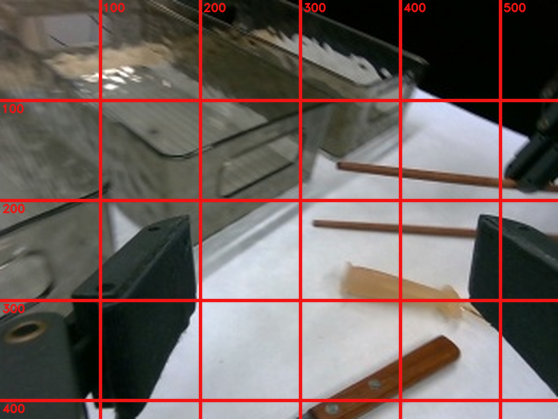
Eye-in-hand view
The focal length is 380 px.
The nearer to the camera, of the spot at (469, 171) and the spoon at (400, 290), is the spoon at (400, 290).
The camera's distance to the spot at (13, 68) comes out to 28.7 centimeters.
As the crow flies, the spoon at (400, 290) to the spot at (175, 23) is 33.1 centimeters.
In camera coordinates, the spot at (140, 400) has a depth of 7.2 centimeters.
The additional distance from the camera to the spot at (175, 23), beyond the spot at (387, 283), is 14.6 centimeters.
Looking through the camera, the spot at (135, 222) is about 25.8 centimeters away.
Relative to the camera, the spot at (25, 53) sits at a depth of 26.0 centimeters.
